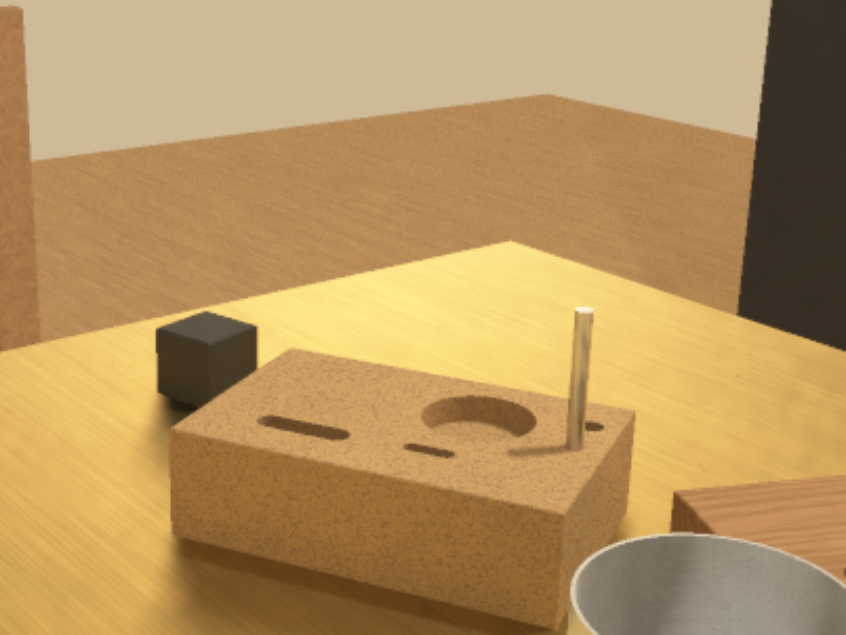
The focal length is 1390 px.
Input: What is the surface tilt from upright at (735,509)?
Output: 90°
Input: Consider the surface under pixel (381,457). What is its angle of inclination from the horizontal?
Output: 0°
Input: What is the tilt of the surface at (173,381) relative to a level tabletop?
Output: 90°
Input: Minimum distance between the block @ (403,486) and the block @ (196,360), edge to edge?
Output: 4.4 cm
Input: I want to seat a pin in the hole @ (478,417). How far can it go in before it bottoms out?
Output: 1.0 cm
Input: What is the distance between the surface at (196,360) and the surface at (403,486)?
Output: 16.9 cm
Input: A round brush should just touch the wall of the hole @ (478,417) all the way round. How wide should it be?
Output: 4.0 cm
